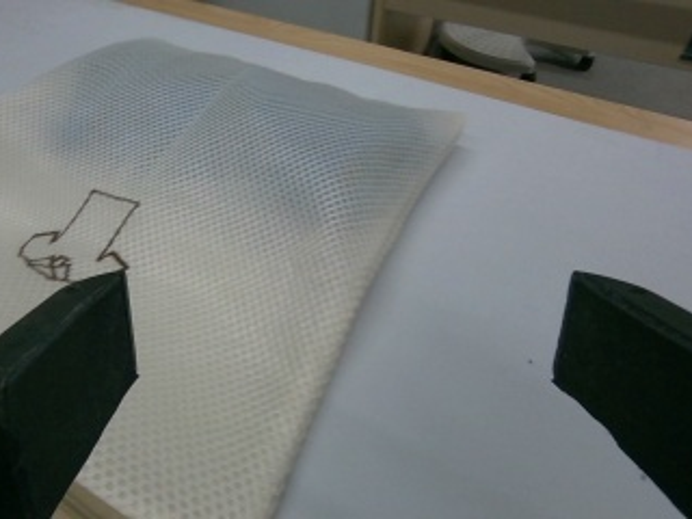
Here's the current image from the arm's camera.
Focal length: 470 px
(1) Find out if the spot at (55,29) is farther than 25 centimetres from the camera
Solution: Yep.
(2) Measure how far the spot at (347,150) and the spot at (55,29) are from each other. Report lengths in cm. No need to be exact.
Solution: 39 centimetres.
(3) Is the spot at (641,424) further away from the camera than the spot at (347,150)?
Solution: Nope.
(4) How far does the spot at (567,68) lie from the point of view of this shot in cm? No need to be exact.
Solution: 128 centimetres.
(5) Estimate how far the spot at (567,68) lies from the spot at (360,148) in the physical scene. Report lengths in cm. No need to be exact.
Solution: 125 centimetres.
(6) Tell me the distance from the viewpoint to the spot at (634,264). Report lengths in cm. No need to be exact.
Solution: 26 centimetres.
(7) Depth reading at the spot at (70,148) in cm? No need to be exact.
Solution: 27 centimetres.
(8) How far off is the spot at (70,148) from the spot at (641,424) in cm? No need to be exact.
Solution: 30 centimetres.
